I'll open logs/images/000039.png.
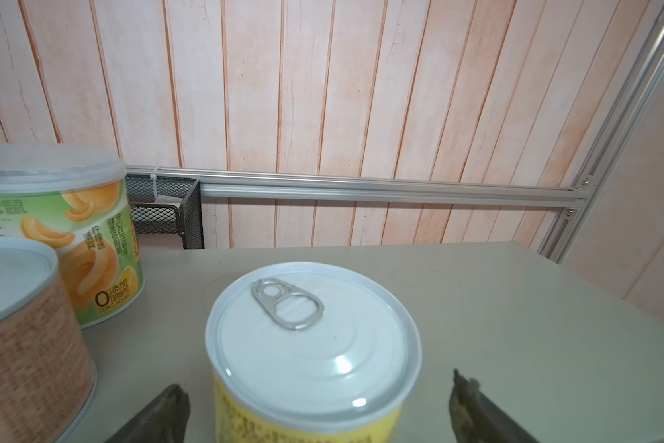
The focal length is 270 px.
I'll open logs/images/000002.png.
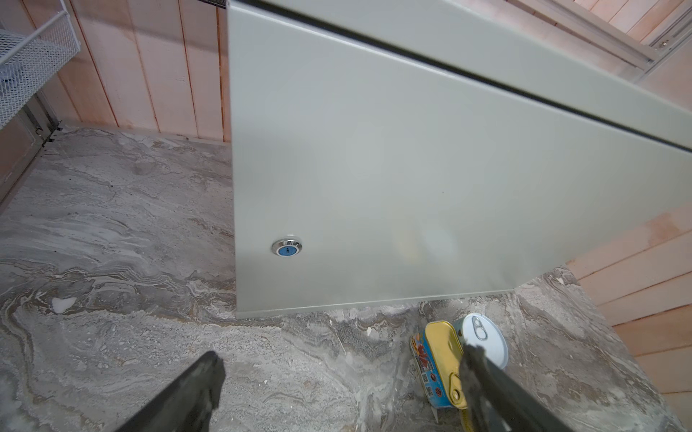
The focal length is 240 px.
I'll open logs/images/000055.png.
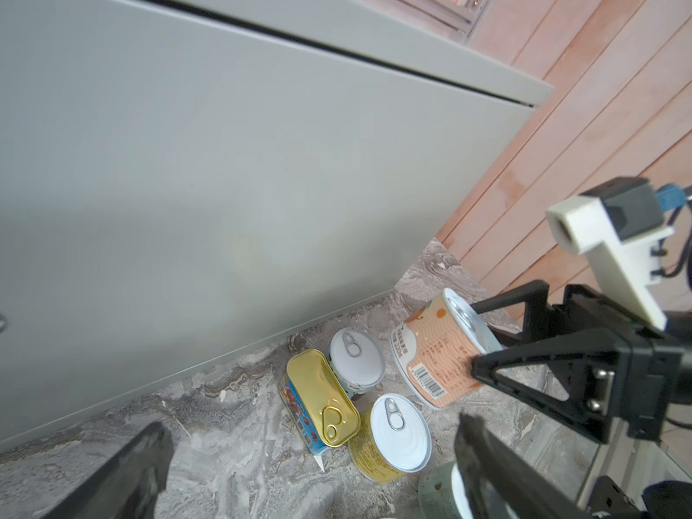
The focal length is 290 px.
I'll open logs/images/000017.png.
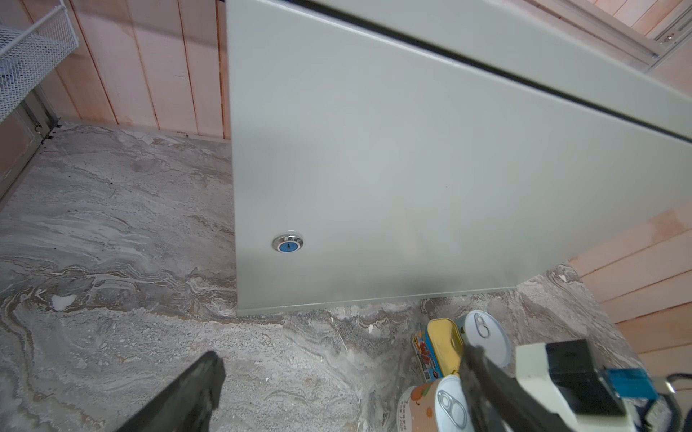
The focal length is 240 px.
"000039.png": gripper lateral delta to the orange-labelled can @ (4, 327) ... 10cm left.
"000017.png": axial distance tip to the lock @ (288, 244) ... 12cm.
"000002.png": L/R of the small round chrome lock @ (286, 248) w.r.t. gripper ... Left.
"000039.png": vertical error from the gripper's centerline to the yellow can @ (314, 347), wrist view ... 2cm up.
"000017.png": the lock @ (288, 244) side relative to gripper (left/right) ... Left.
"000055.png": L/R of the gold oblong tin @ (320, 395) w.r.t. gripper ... Right.
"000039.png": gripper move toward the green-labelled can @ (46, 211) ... 13cm left; 4cm up; 6cm forward.
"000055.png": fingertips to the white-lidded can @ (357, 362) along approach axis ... 21cm.
